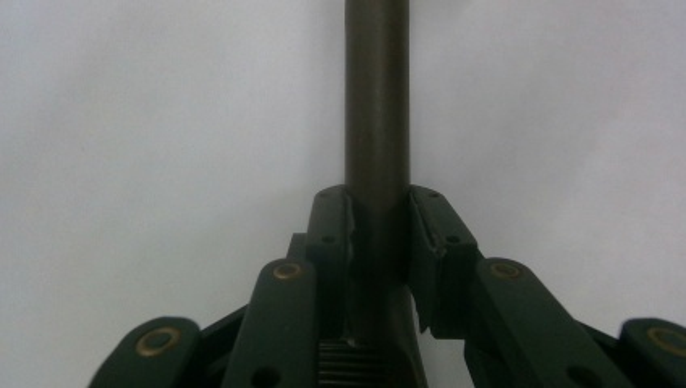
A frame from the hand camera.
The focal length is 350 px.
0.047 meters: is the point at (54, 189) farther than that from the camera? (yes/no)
Yes.
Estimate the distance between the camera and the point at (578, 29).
Roughly 0.12 meters.
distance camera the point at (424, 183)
That's 0.11 meters.
